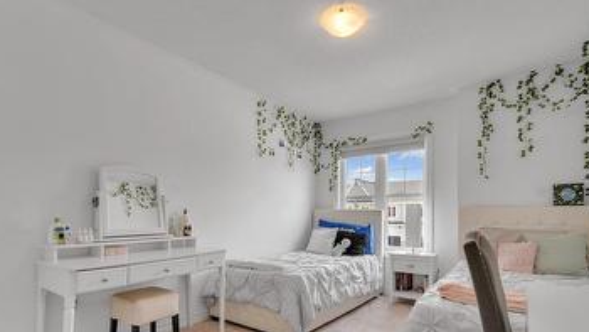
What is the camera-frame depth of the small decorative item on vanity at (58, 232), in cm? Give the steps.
Edge pixels: (59, 217), (59, 245)
Actual size across the line of sight ≈ 18.2 cm
Size in pixels = 245 - 217 = 28 px
Focal length ≈ 330 px
Distance = focal length * actual size / size in pixels = 330 * 18.2 / 28 = 214.5 cm
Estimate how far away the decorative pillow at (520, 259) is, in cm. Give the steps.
Edge pixels: (497, 257), (536, 257)
Actual size across the line of sight ≈ 34.4 cm
Size in pixels = 536 - 497 = 39 px
Distance = focal length * actual size / size in pixels = 330 * 34.4 / 39 = 291.1 cm
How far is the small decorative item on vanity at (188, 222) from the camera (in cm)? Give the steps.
Edge pixels: (187, 208), (187, 236)
Actual size across the line of sight ≈ 25.9 cm
Size in pixels = 236 - 208 = 28 px
Distance = focal length * actual size / size in pixels = 330 * 25.9 / 28 = 305.2 cm
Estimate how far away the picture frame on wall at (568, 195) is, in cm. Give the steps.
Edge pixels: (552, 194), (584, 194)
Actual size across the line of sight ≈ 31.5 cm
Size in pixels = 584 - 552 = 32 px
Distance = focal length * actual size / size in pixels = 330 * 31.5 / 32 = 324.8 cm
